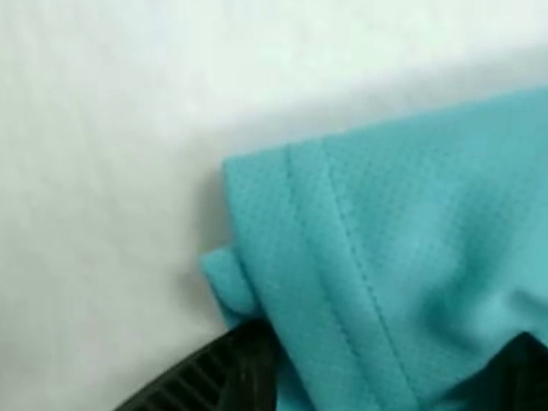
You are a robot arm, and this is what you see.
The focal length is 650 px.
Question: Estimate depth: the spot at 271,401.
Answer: 0.112 metres.

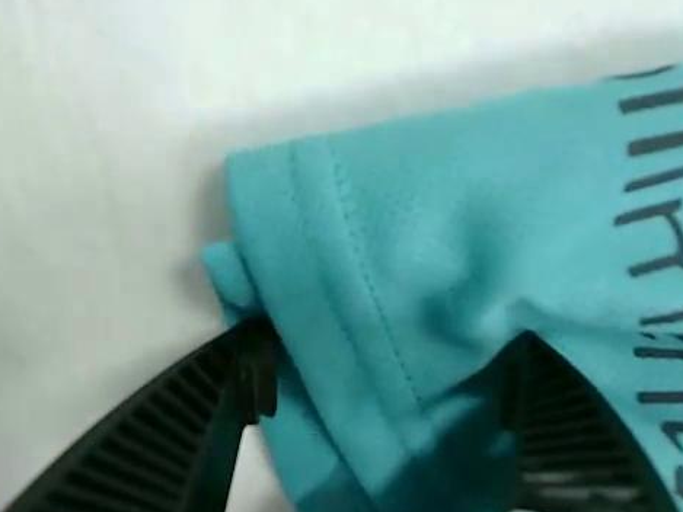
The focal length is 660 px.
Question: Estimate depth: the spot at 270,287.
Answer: 0.117 metres.

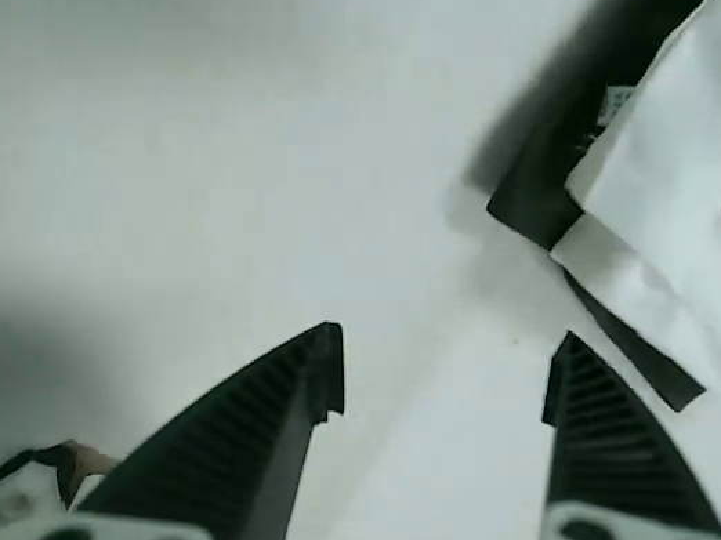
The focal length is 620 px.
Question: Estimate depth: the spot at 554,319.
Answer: 0.232 metres.

